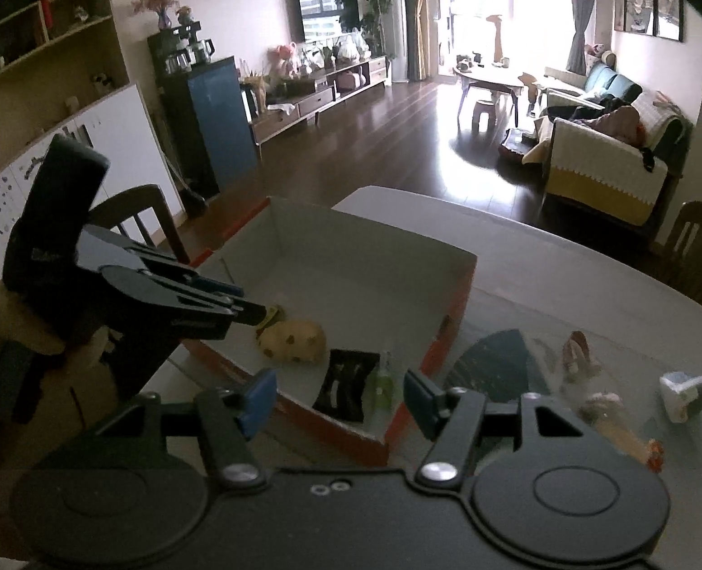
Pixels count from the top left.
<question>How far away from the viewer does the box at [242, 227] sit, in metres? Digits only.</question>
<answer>0.397</answer>
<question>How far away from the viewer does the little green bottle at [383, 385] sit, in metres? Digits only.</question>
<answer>0.327</answer>
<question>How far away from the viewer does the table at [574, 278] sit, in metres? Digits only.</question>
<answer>0.426</answer>
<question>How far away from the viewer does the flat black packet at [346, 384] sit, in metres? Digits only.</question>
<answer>0.322</answer>
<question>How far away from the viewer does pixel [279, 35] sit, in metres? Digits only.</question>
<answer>2.380</answer>
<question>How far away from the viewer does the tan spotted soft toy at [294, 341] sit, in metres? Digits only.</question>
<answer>0.343</answer>
